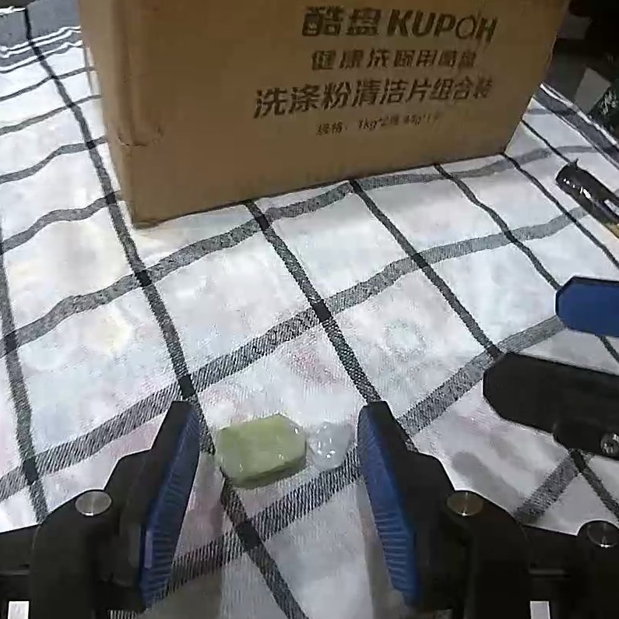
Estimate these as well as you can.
Q1. Does a 0.04 metres opening suffice to grasp the small pale green candy across its width? Reply YES or NO.
A1. YES

